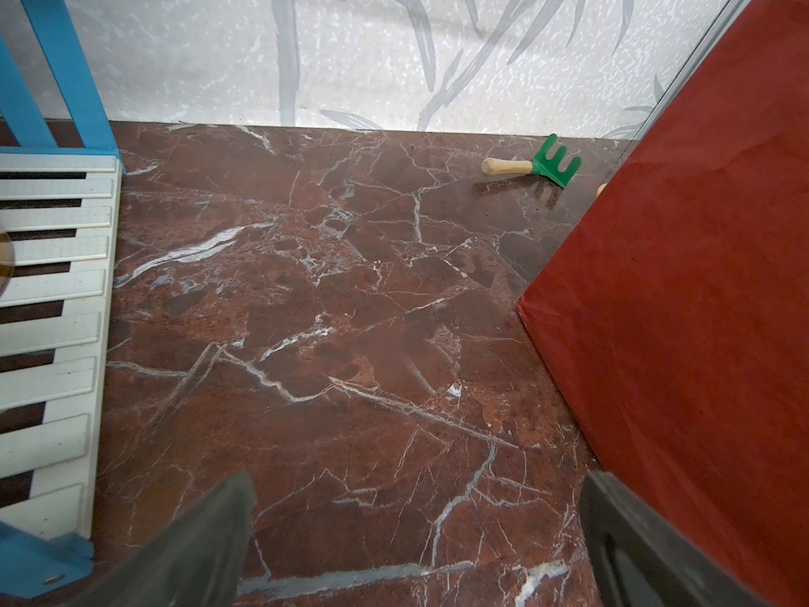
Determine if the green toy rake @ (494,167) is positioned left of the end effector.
no
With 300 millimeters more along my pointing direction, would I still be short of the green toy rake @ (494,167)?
yes
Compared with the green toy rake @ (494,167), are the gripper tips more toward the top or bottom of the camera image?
bottom
